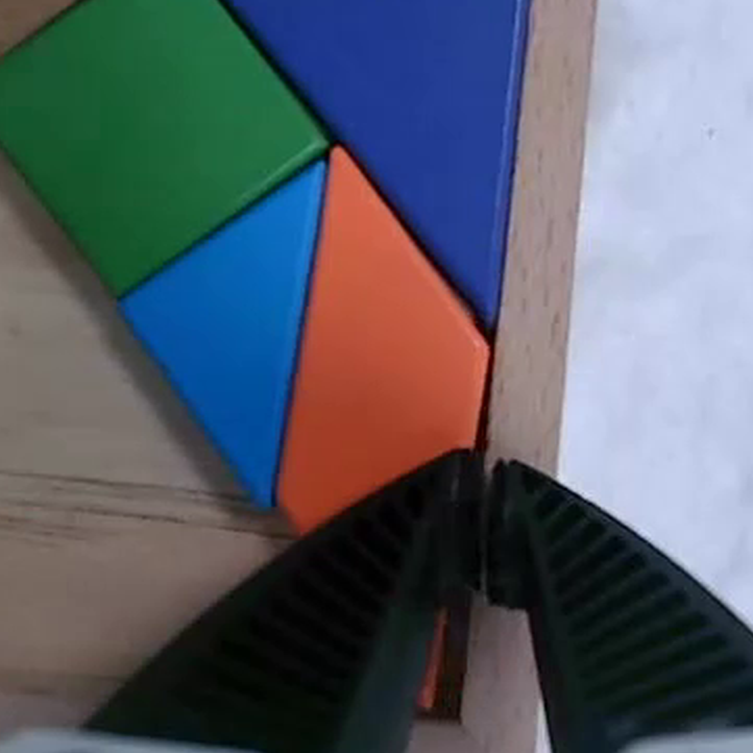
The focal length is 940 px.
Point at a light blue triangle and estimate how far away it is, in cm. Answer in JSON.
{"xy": [228, 332], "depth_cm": 13.1}
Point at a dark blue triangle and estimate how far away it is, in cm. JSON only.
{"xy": [386, 69], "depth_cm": 13.6}
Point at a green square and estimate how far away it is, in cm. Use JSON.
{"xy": [149, 111], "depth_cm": 13.3}
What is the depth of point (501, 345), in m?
0.14
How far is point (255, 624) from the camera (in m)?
0.09
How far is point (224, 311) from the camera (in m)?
0.13
